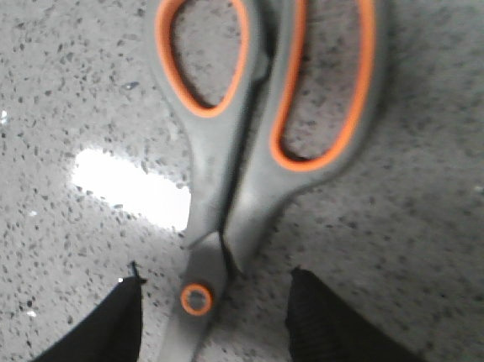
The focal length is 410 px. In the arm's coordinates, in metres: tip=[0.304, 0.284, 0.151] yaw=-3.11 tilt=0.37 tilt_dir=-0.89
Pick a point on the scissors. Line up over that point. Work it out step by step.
Scissors: pixel (237, 195)
Going straight down, the gripper lands at: (234, 281)
Gap right in the picture ~ 0.003 m
Gap up in the picture ~ 0.030 m
Picture right, in the arm's axes = (cos(yaw), sin(yaw)) = (cos(-3.11), sin(-3.11)) = (-1.000, -0.032)
Picture up, in the arm's axes = (-sin(yaw), cos(yaw)) = (0.032, -1.000)
Move = gap right * picture right + gap up * picture up = 0.003 * (-1.000, -0.032) + 0.030 * (0.032, -1.000) = (-0.002, -0.030) m
Target = tip + move = (0.304, 0.284) + (-0.002, -0.030) = (0.302, 0.254) m
Distance to move = sqrt((-0.002)**2 + (-0.030)**2) = 0.030 m
Lined up before the move (within 0.02 m)? 0.030 >= 0.02, so no
